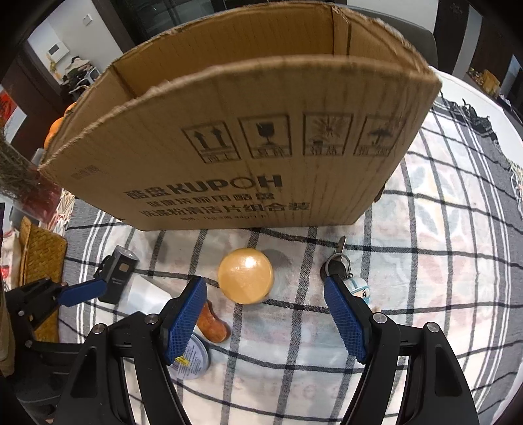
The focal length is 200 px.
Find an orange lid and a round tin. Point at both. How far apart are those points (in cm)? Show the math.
Orange lid: at (246, 275), depth ≈ 13.4 cm
Round tin: at (193, 360), depth ≈ 13.7 cm
Difference in the image plane ≈ 9.5 cm
Depth difference = 13.7 - 13.4 = 0.3 cm
Total distance = √(difference in the image plane² + depth difference²) = √(9.5² + 0.3²) = 9.5 cm
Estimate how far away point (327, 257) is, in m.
0.17
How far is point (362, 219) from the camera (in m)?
0.17
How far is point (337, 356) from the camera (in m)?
0.14
